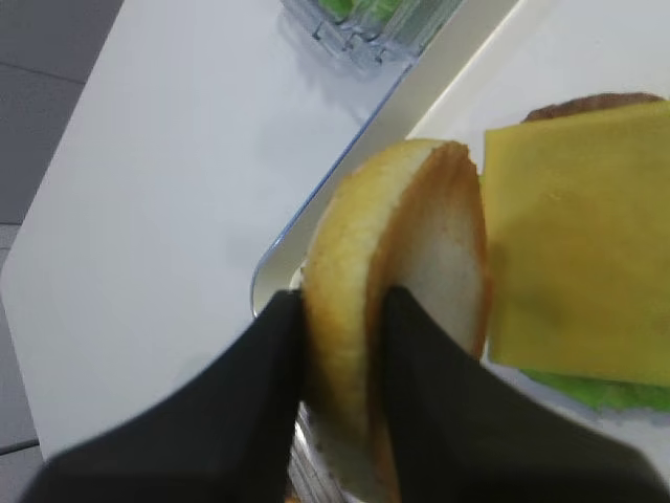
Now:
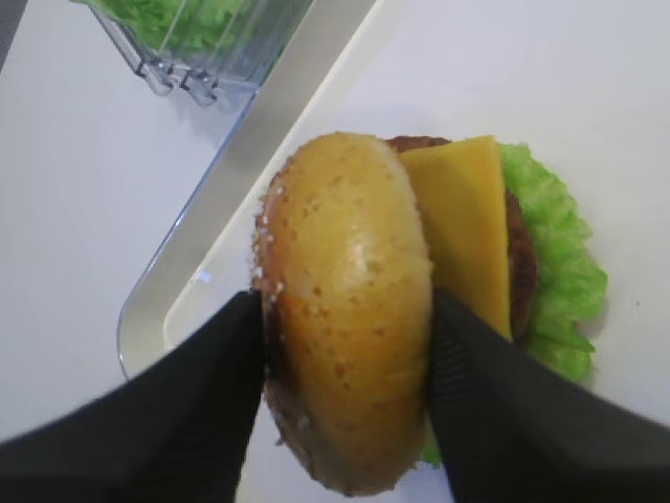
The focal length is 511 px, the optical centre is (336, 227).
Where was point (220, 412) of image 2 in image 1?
on the gripper
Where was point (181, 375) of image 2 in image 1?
on the gripper
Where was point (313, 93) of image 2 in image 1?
[468, 62]
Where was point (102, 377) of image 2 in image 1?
[215, 336]
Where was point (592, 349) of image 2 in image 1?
out of view
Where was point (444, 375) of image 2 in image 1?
on the gripper
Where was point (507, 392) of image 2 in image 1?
on the gripper
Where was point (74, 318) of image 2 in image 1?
[185, 279]
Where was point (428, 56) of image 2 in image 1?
[603, 24]
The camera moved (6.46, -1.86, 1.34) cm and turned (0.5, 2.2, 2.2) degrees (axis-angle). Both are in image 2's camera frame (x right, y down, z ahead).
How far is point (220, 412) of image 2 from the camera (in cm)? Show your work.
Match in image 1: it moves with the camera, so can't triangulate
Depth by eye ≈ 8.5 cm
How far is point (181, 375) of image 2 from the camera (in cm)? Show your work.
Match in image 1: it moves with the camera, so can't triangulate
Depth by eye ≈ 8.0 cm
